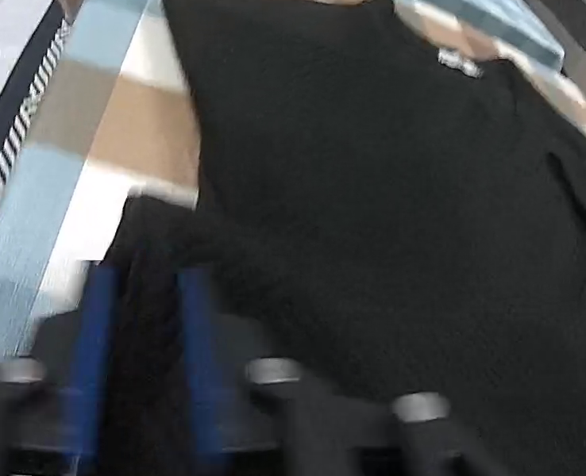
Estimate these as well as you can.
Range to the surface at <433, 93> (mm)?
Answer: ~387 mm
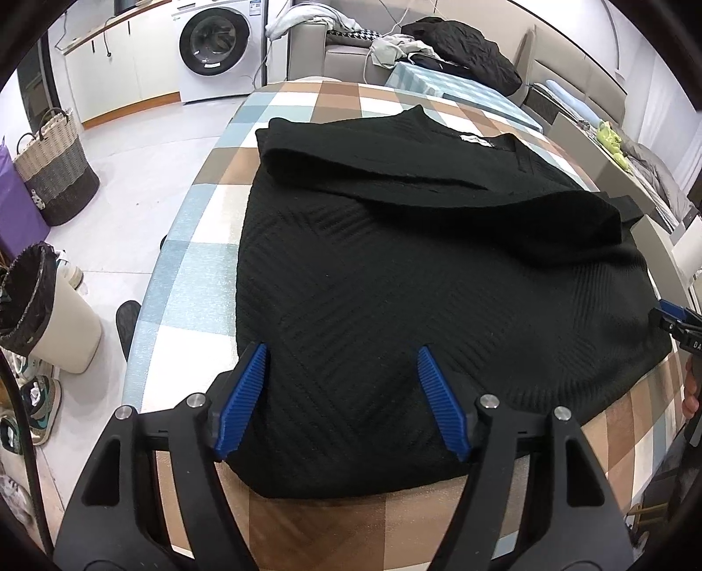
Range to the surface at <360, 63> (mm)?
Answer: ~1223 mm
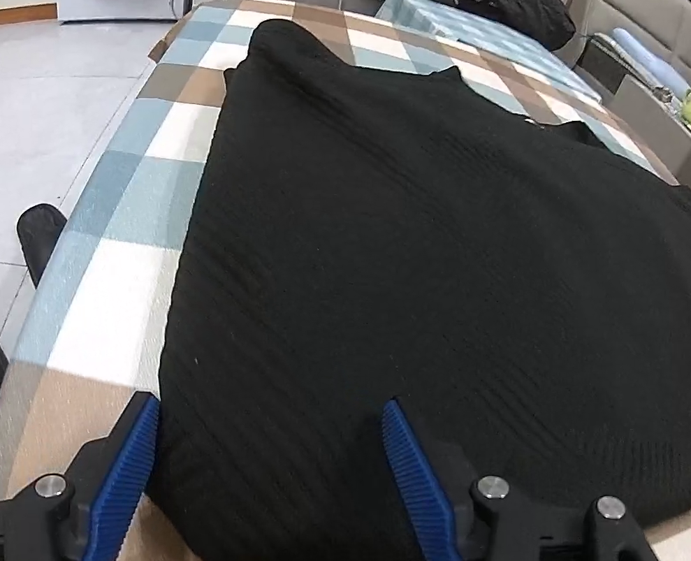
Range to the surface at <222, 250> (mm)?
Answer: ~172 mm
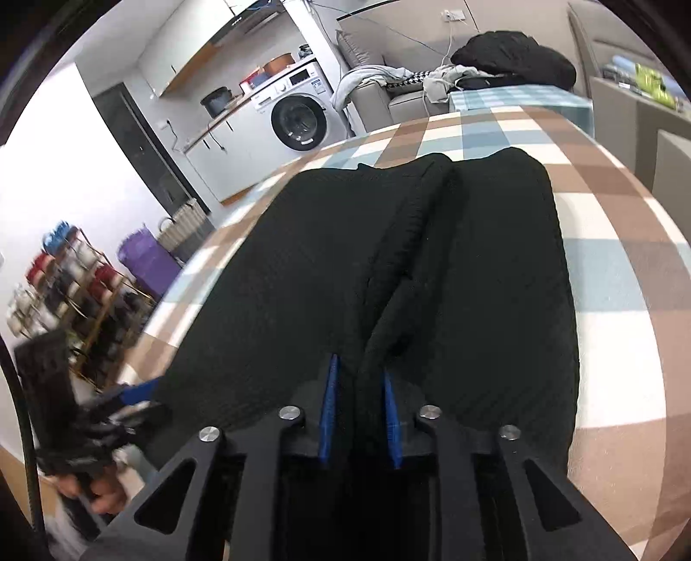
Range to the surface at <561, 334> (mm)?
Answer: ~99 mm
